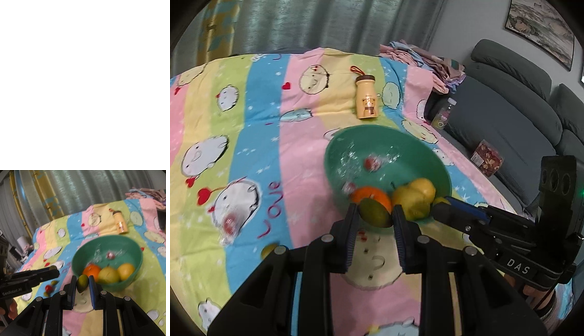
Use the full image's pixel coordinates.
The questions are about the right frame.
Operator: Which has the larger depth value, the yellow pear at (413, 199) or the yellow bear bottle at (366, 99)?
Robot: yellow bear bottle
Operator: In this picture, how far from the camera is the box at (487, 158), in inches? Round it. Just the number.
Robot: 20
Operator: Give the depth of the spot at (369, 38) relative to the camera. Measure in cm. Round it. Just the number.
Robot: 78
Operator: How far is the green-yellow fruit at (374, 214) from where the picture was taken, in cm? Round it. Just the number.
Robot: 12
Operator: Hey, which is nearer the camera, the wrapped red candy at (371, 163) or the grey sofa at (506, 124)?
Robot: wrapped red candy
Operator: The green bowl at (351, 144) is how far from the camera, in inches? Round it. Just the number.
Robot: 11
